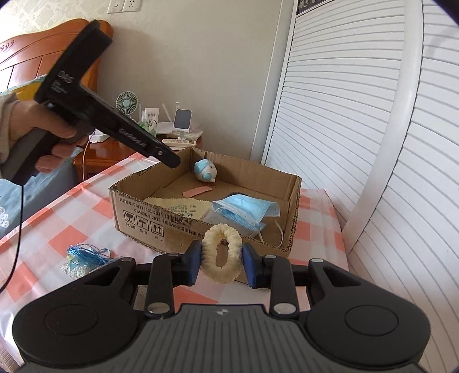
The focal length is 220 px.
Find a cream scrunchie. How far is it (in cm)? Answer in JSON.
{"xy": [222, 275], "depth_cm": 13.0}
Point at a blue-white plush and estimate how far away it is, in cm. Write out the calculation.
Location: (204, 169)
Opposite edges: (193, 170), (216, 171)
Size in pixels = sqrt((216 - 193)**2 + (171 - 170)**2) = 23 px
Actual size ~ 4.9 cm
Depth = focal length * actual size / size in pixels = 220 * 4.9 / 23 = 46.9 cm
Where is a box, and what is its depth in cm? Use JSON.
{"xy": [158, 228], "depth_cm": 26.9}
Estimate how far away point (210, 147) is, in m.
1.111
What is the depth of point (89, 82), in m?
0.687
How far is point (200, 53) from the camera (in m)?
0.846
